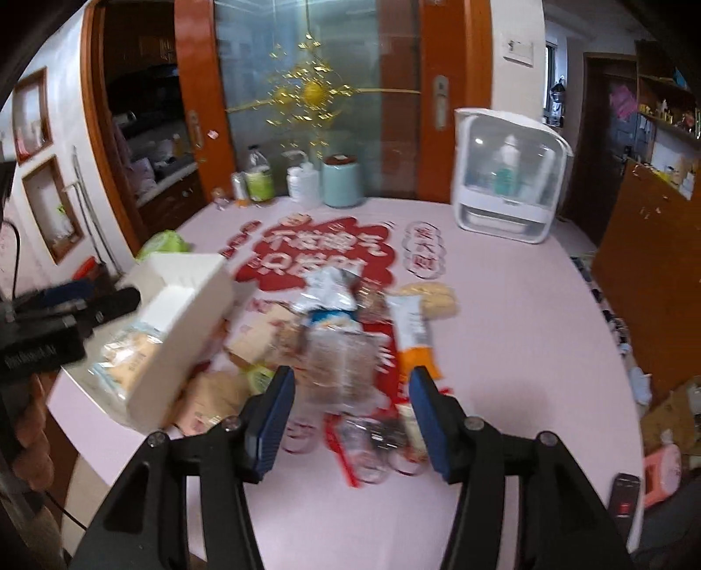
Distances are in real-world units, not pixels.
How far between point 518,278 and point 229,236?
0.688 meters

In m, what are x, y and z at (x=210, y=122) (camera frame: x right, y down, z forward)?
(-0.472, -0.596, 0.653)

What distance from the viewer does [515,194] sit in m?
0.491

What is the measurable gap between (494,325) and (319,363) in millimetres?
279

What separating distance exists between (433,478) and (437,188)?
721 mm

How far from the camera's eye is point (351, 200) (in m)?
0.688

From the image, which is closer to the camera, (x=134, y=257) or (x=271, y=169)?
(x=271, y=169)

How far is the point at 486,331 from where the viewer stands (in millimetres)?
377

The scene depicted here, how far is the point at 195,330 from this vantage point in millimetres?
348

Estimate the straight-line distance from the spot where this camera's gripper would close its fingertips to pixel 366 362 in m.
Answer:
0.182

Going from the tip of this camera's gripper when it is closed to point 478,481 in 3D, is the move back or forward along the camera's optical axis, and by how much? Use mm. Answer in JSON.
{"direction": "back", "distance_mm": 82}

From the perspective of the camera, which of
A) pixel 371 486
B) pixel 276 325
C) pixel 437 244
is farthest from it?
pixel 437 244

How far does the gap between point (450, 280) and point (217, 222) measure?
2.186 feet

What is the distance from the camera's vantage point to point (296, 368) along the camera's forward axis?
0.346 m

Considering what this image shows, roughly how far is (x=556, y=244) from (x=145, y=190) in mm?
1897

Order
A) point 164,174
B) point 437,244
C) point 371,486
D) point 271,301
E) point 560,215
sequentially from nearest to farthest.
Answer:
point 371,486
point 271,301
point 437,244
point 164,174
point 560,215

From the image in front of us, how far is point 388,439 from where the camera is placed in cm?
27.4

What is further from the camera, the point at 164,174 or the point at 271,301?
the point at 164,174

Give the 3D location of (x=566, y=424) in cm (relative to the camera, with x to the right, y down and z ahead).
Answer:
(29.2, 16.6, 24.7)

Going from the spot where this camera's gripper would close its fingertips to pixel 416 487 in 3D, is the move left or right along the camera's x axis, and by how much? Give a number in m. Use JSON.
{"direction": "right", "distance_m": 0.068}

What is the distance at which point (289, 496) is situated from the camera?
0.748 feet

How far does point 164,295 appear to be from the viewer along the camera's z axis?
1.557ft

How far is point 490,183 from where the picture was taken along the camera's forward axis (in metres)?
0.507

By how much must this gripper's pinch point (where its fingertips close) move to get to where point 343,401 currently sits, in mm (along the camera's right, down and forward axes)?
(-10, 74, 154)

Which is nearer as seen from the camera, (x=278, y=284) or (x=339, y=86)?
(x=278, y=284)

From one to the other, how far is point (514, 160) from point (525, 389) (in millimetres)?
485

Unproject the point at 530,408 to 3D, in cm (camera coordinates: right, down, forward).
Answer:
(23.7, 14.1, 27.7)
